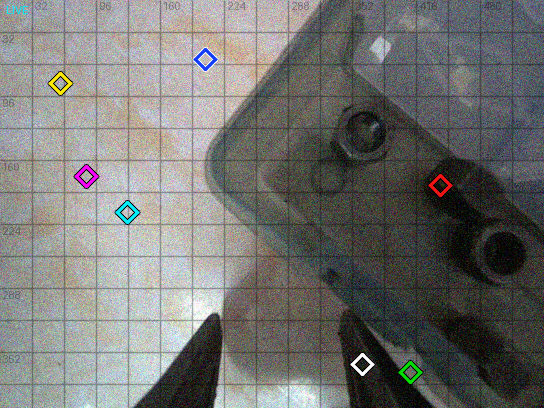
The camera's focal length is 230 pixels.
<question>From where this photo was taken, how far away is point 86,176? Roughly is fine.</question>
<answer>It's roughly 11 cm from the lens.</answer>
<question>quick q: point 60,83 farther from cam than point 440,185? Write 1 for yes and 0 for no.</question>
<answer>1</answer>
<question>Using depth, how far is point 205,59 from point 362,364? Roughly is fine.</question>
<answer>approx 13 cm</answer>
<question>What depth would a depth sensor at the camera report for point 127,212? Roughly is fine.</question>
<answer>Roughly 11 cm.</answer>
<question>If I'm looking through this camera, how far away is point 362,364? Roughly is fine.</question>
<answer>It's roughly 7 cm from the lens.</answer>
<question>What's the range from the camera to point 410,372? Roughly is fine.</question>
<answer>I'd say 9 cm.</answer>
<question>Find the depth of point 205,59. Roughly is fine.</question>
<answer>Around 10 cm.</answer>
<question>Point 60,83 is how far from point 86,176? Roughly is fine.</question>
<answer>roughly 4 cm</answer>
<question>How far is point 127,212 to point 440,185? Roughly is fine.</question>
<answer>The distance is about 13 cm.</answer>
